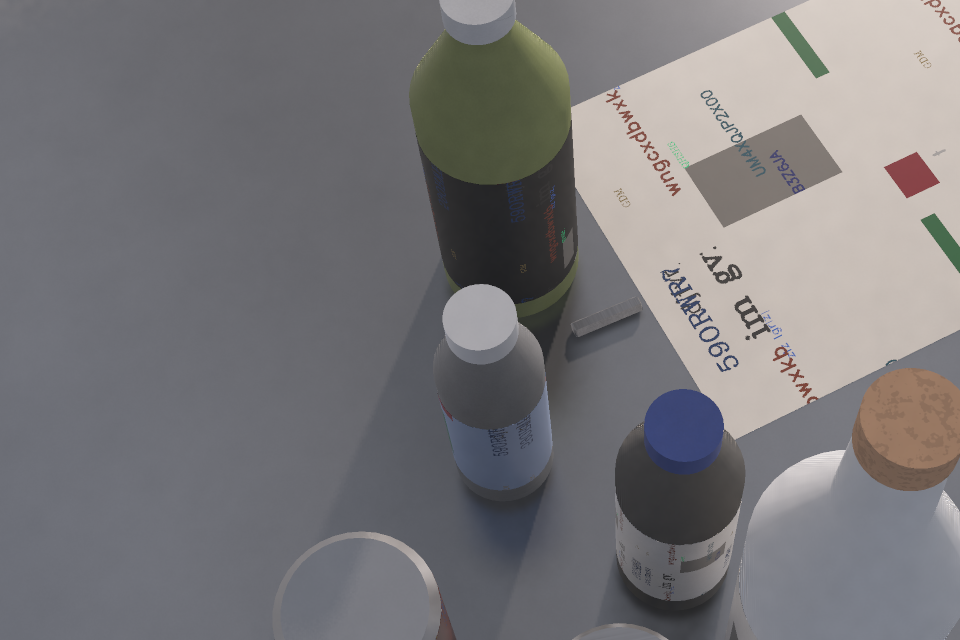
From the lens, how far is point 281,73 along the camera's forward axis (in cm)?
87.1

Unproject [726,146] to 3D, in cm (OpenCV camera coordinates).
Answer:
(13.1, -9.2, 82.4)

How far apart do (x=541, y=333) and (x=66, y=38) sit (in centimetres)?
33.7

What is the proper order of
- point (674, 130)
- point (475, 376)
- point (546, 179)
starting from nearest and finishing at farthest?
1. point (475, 376)
2. point (546, 179)
3. point (674, 130)

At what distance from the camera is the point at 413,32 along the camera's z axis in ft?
2.87

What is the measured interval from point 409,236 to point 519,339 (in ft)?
0.62

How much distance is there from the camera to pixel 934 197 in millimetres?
800

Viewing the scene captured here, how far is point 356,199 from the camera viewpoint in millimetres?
828

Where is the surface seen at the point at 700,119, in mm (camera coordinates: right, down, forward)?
(118, -108, 833)

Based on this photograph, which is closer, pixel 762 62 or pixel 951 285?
pixel 951 285

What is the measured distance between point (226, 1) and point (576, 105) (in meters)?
0.22

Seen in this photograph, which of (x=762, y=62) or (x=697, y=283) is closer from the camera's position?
(x=697, y=283)

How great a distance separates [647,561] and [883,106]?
0.31m

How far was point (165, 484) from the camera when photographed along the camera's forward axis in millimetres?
762

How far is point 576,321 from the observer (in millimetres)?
776

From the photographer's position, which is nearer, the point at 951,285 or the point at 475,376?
the point at 475,376

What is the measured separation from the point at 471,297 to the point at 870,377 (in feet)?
0.77

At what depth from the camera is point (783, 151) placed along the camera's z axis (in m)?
0.82

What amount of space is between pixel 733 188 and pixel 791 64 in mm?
86

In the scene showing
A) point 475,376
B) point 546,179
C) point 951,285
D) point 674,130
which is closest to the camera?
point 475,376

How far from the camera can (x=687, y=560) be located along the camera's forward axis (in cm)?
64.9

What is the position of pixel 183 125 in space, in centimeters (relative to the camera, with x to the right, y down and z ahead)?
(-16.4, -10.8, 86.0)

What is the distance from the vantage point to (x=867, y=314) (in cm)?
77.3
